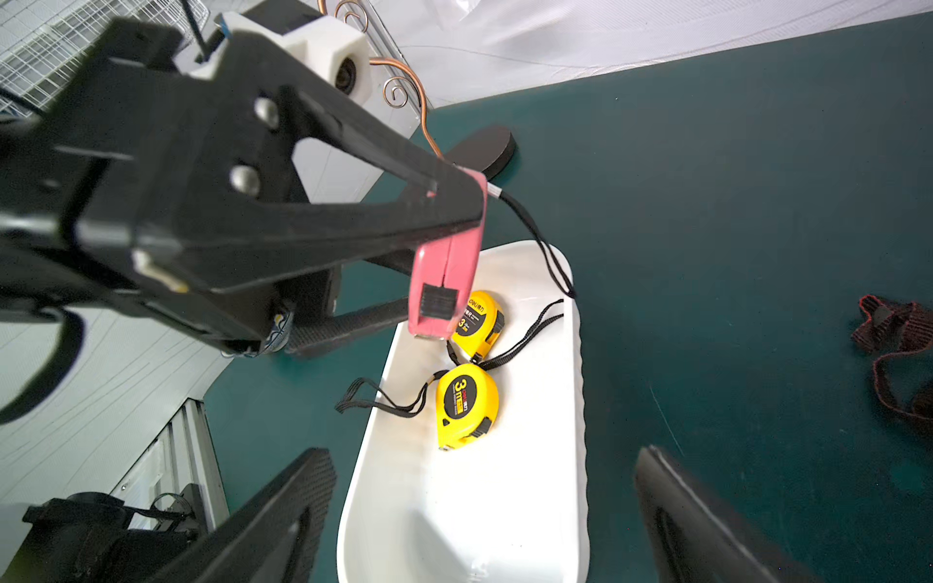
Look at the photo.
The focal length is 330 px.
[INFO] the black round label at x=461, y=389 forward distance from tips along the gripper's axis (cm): 15.6
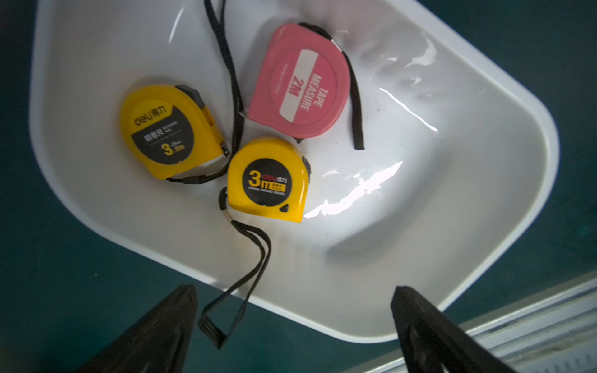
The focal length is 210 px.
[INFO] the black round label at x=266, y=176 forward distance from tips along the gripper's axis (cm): 6.6
